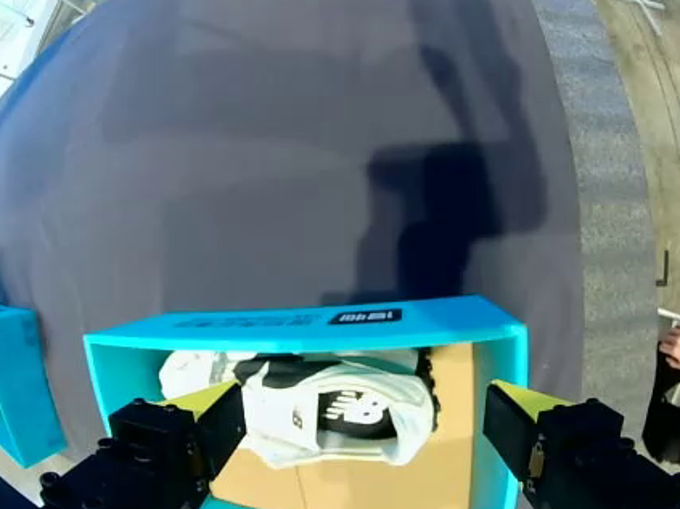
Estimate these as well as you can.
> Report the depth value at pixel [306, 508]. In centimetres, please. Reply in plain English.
Along the camera's viewing axis, pixel [306, 508] is 35.0 cm out.
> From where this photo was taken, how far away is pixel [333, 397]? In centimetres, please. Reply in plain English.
The estimated depth of pixel [333, 397] from the camera is 30.0 cm.
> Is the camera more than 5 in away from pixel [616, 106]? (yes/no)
Yes.
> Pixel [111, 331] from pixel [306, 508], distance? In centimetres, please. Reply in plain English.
Measured in 3D, the distance from pixel [111, 331] to pixel [306, 508] is 31.8 cm.
